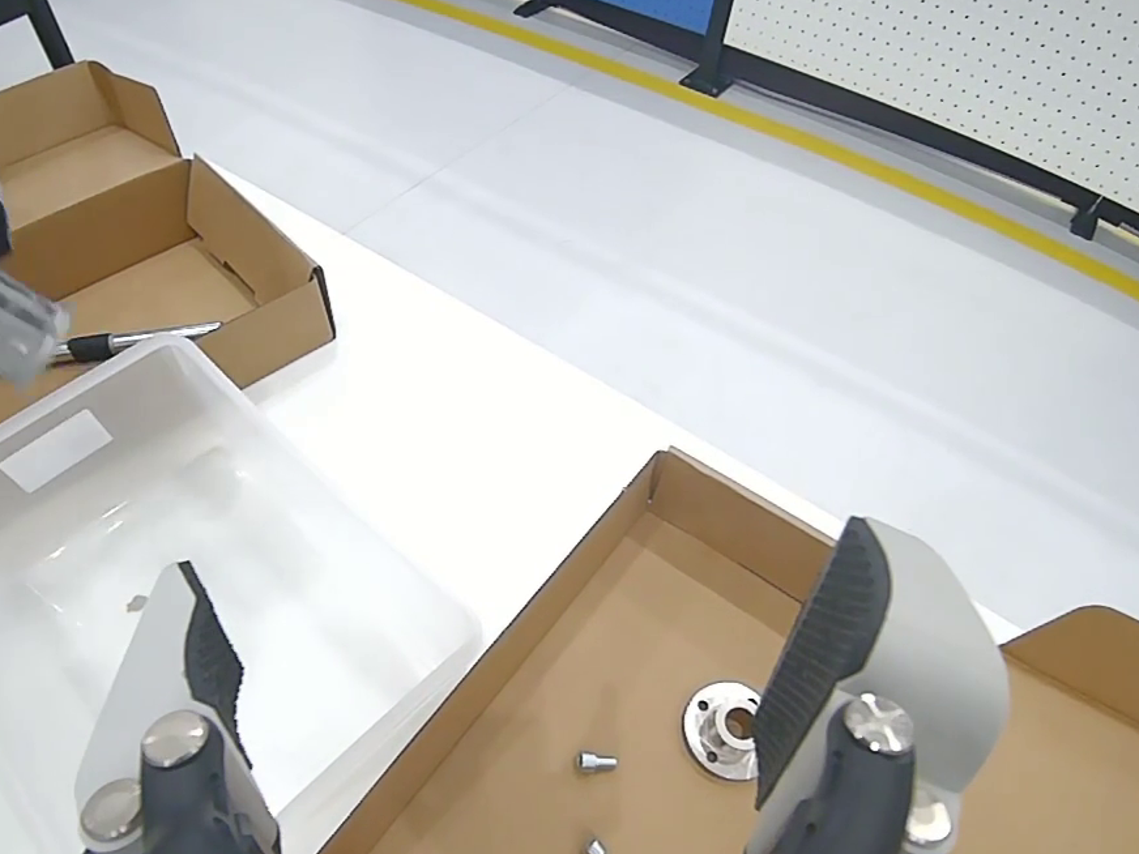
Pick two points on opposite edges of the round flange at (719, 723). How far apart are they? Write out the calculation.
True span ≈ 5.2 cm
Edge pixels: (717, 779), (721, 681)
Apparent span = √((721 − 717)² + (779 − 681)²) = 98 px
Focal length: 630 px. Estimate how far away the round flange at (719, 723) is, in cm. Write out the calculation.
Distance from the camera = focal length × true span / apparent span = 630 × 5.2 / 98 = 33.4 cm
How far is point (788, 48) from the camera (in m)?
1.441
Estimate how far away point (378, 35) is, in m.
1.673
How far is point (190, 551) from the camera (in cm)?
40.8
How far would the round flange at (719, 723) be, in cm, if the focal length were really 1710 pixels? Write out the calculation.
Distance from the camera = focal length × true span / apparent span = 1710 × 5.2 / 98 = 90.7 cm
